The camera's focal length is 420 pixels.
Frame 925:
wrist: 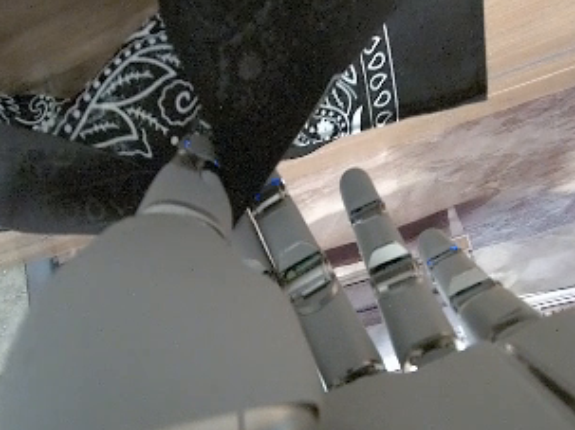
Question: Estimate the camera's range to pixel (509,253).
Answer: 0.664 m.

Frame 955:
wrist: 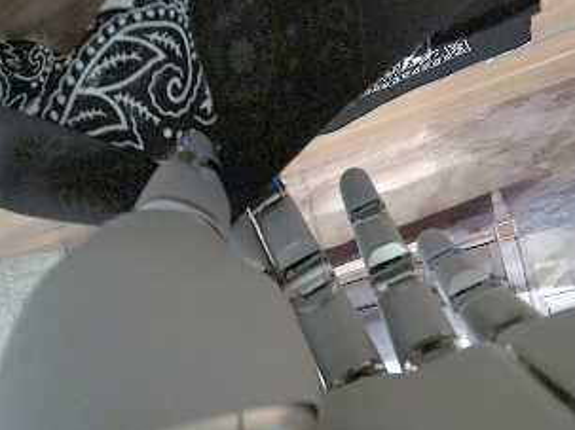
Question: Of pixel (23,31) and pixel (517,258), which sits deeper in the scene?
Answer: Pixel (517,258).

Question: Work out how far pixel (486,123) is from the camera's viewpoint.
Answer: 0.673 m.

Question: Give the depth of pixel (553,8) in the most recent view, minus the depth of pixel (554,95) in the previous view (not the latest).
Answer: -0.318 m.

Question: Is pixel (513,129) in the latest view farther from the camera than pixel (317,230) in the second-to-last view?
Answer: No.

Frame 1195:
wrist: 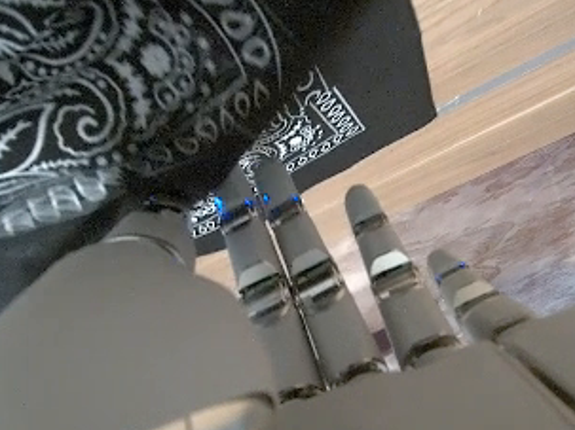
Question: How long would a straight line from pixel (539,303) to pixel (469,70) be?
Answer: 0.321 m.

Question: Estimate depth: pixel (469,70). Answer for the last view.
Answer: 0.282 m.

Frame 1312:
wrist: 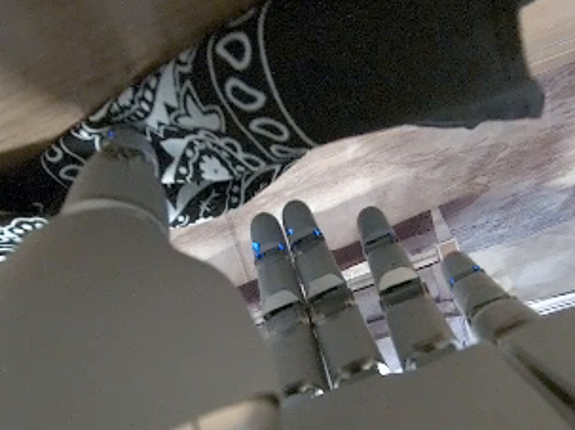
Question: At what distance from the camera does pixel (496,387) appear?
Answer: 0.060 m.

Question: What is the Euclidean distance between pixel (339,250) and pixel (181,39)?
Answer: 0.563 m.

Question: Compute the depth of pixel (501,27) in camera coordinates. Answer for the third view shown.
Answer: 0.249 m.

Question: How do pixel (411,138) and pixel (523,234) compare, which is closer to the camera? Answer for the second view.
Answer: Pixel (523,234).

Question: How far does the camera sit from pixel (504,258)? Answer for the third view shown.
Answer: 0.510 m.

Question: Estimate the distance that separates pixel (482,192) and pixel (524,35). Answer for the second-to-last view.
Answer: 0.307 m.

